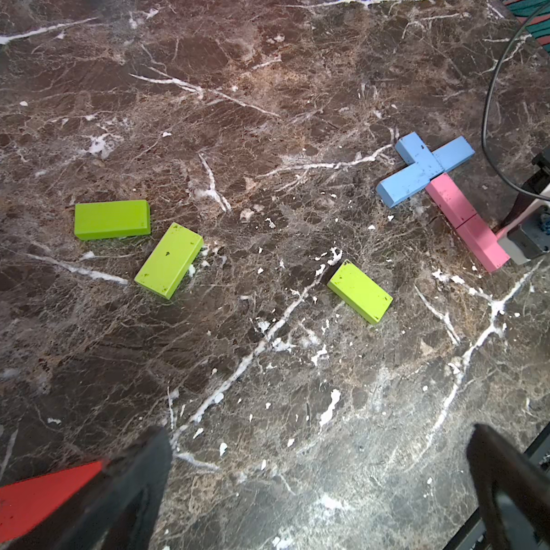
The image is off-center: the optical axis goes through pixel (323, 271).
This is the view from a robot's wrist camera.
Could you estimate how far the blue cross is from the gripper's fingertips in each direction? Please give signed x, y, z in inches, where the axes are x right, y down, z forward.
(5.3, -6.6, 11.2)
